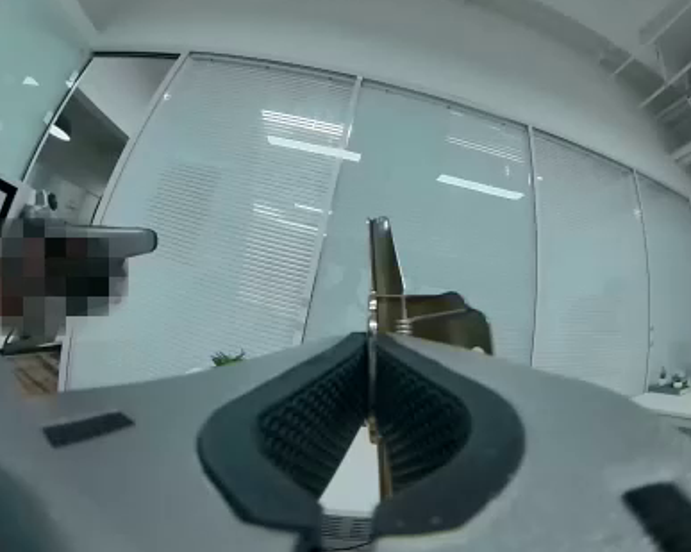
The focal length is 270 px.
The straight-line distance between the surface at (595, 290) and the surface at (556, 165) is 82 cm.
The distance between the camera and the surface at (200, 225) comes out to 117 cm.
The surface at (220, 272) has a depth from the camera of 116 cm.
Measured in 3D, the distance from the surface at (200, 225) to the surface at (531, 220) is 171 cm.
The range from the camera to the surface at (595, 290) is 127 cm.
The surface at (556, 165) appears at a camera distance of 133 cm.
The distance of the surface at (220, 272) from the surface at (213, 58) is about 136 cm.
